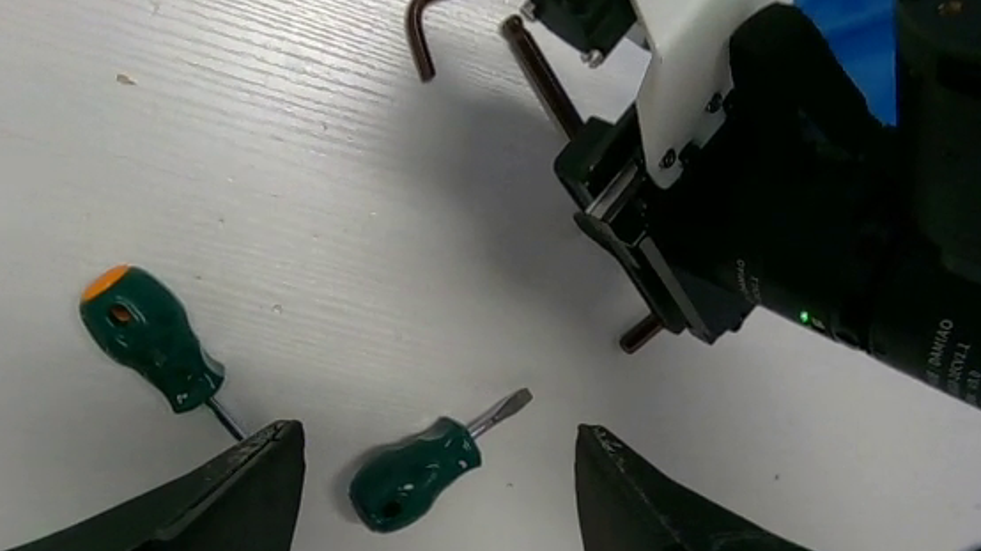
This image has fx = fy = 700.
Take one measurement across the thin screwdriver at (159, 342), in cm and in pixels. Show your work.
Physical size ~ 8.1 cm
Opposite edges: (96, 279), (235, 418)
Apparent size = sqrt((235 - 96)**2 + (418 - 279)**2) = 197 px
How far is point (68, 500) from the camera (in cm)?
29.6
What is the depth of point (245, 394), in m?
0.30
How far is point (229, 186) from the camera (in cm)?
28.4
